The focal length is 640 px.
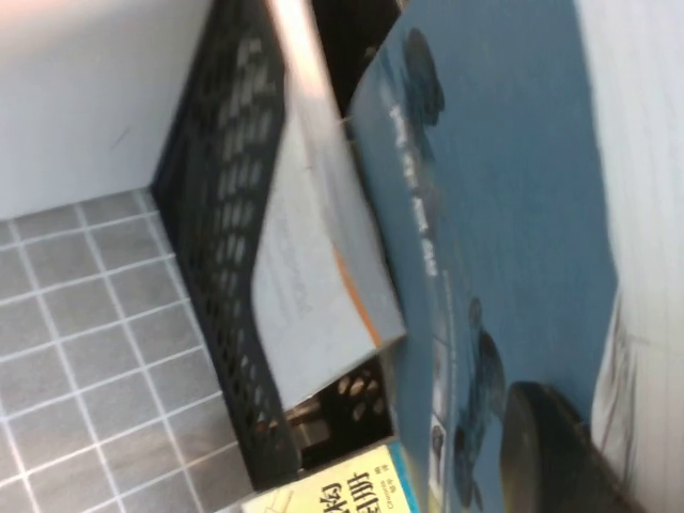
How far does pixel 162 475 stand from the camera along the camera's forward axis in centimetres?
47.5

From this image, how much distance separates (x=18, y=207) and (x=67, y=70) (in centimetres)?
16.8

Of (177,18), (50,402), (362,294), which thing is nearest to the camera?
(362,294)

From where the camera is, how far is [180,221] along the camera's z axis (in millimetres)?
514

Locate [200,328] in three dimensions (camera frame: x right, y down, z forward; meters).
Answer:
(-0.113, 0.052, 0.529)

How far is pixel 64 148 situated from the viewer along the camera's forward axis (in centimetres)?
44.4

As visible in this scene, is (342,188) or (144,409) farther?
(144,409)

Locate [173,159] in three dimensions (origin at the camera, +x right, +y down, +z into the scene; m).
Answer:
(-0.125, -0.080, 0.492)

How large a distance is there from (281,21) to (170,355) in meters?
0.300

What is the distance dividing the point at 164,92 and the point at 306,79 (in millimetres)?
175

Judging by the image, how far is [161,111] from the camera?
45.3cm

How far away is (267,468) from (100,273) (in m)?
0.203

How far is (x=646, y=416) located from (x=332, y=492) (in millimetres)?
408

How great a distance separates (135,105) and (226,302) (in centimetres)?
14.8

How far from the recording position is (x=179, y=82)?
0.427 metres

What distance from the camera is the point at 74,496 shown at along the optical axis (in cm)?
44.8

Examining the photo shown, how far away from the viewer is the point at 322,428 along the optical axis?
532 mm

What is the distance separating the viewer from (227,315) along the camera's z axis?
46.9 cm

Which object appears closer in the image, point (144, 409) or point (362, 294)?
point (362, 294)

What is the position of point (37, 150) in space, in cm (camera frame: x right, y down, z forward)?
(-20.0, -7.7, 43.3)

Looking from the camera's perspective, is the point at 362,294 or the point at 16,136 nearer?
the point at 362,294

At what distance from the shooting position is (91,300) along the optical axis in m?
0.502

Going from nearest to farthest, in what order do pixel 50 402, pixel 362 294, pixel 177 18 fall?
pixel 362 294 → pixel 177 18 → pixel 50 402
